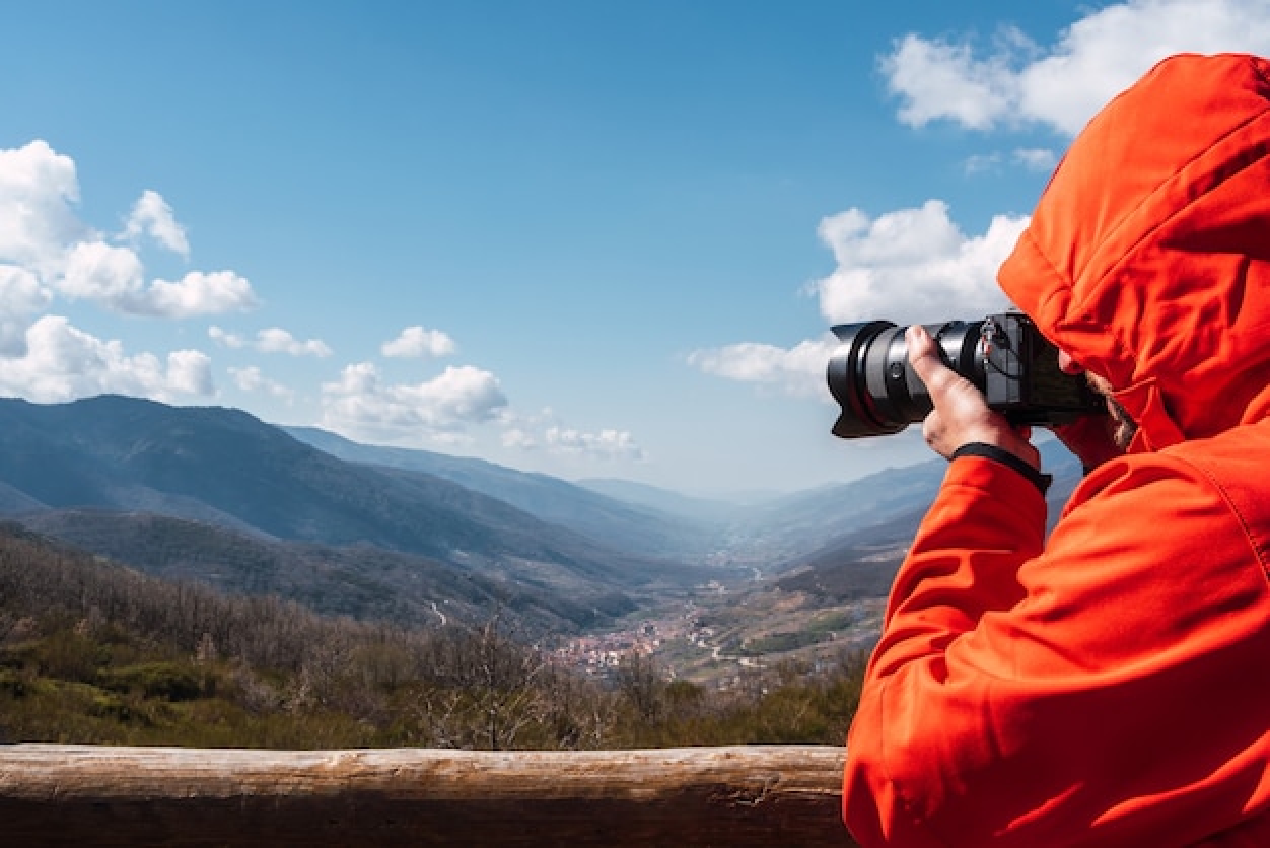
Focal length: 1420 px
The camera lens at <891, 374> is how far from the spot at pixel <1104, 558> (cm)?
39.5
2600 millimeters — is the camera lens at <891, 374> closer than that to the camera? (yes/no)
yes
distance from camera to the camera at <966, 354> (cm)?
111.4
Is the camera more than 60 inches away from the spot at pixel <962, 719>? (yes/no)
no
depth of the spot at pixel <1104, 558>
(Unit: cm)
81.3
